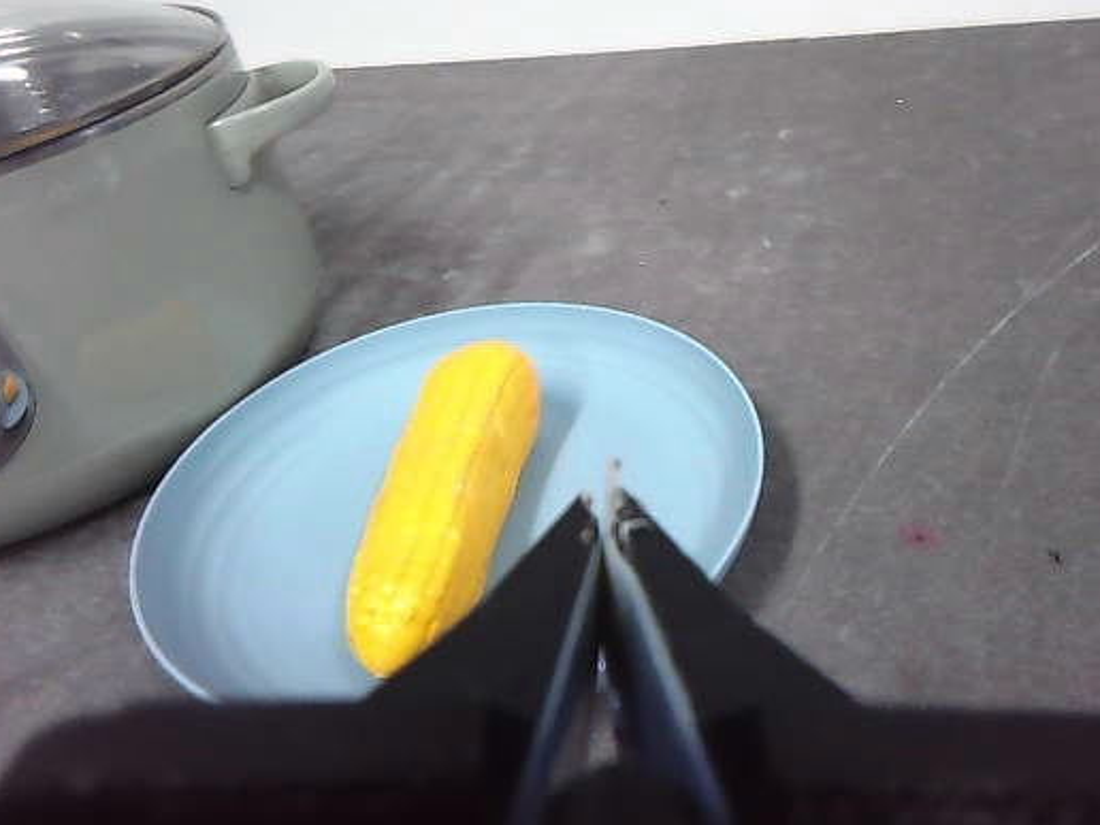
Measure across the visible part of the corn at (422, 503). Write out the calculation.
Real size ≈ 3.9 cm
Edge pixels: (379, 488), (500, 530)
Size in the image = √((500 − 379)² + (530 − 488)²) = 128 px
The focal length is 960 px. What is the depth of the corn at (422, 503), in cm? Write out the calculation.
Depth = focal length × real size / size in the image = 960 × 3.9 / 128 = 29.2 cm
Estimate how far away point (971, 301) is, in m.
0.40
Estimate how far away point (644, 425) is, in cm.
35.3
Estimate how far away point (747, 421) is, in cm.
32.2
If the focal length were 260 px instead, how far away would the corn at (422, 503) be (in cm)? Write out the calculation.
Depth = focal length × real size / size in the image = 260 × 3.9 / 128 = 7.9 cm
